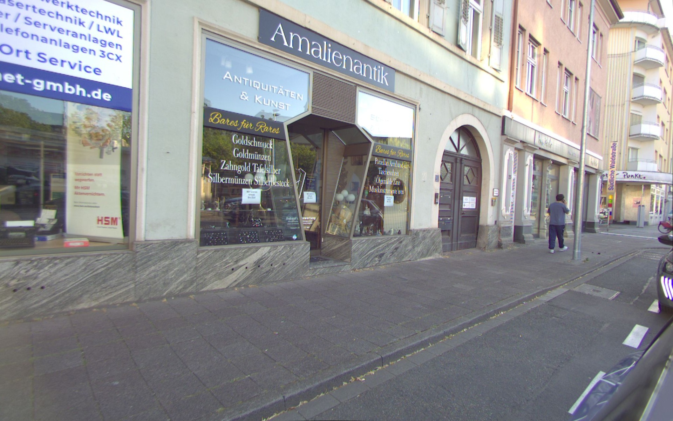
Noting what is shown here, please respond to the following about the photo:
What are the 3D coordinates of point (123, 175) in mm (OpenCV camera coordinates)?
(-2404, -348, 4022)

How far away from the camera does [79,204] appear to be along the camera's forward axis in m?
4.18

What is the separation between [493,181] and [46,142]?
10132mm

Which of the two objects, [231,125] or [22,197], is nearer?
[231,125]

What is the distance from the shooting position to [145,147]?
409cm

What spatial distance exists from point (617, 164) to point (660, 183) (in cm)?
1141

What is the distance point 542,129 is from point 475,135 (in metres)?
4.18

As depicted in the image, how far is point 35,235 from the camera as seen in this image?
4.09m

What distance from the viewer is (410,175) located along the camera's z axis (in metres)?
7.55

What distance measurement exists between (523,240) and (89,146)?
11927 mm

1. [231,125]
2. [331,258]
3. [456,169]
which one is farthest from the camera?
[456,169]

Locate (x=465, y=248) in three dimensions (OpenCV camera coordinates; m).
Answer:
(3.63, 1.10, 9.46)

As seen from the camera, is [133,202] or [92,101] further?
[133,202]

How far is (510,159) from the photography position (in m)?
10.4

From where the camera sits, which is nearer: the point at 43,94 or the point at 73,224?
the point at 43,94

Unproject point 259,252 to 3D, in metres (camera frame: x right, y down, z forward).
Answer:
(-1.05, 0.63, 5.05)

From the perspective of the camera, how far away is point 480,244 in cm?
1005

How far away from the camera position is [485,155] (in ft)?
32.9

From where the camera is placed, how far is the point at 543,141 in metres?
12.3

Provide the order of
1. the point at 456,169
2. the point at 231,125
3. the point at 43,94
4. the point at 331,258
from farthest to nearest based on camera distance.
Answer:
the point at 456,169
the point at 331,258
the point at 231,125
the point at 43,94

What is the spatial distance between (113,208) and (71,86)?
163 cm

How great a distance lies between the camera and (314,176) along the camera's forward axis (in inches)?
271

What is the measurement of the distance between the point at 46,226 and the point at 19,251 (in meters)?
0.87
